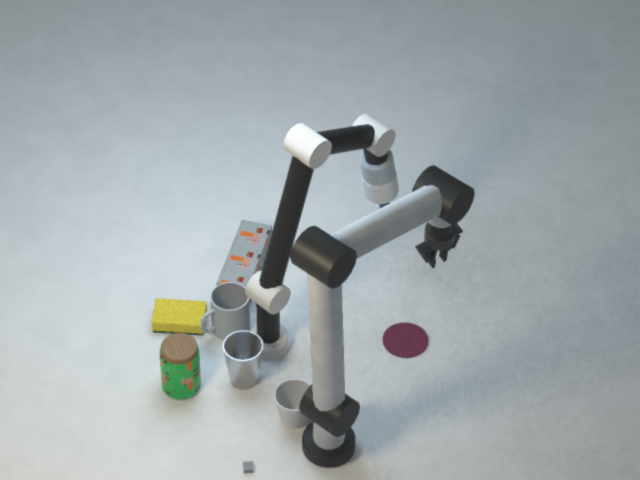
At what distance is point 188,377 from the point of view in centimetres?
416.2

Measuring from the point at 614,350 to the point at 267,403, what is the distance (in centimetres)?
77.2

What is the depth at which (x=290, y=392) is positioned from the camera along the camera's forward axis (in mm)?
4176

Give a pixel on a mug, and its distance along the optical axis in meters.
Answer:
[227,310], 4.261 meters

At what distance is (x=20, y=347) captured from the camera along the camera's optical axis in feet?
14.15

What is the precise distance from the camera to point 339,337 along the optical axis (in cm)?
383.2

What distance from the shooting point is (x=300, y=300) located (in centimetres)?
441.8

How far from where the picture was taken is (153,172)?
470.0 cm

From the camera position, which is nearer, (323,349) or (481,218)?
(323,349)

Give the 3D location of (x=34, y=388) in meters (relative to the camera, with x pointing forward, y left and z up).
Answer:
(4.232, 0.611, -0.318)

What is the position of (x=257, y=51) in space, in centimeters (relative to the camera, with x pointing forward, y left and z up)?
(501.2, 15.8, 47.8)

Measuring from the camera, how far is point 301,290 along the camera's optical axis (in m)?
4.44

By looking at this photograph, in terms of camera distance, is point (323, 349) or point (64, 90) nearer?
point (323, 349)

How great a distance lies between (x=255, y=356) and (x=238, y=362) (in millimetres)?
38

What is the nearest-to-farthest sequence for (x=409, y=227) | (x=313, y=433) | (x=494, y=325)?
1. (x=409, y=227)
2. (x=313, y=433)
3. (x=494, y=325)

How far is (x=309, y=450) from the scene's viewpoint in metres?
4.08

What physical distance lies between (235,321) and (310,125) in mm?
719

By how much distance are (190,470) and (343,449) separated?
319 millimetres

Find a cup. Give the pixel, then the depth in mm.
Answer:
(291, 402), 4192 mm
